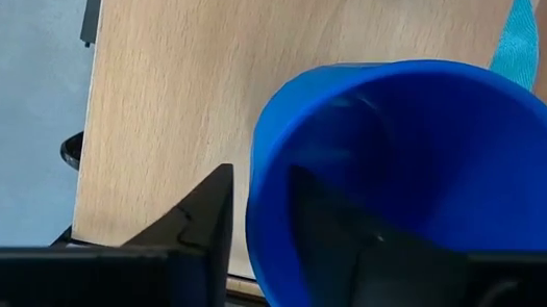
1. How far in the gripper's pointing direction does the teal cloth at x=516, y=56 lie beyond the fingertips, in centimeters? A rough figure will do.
Roughly 19 centimeters.
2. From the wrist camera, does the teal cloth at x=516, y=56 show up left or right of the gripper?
Right for the teal cloth at x=516, y=56.
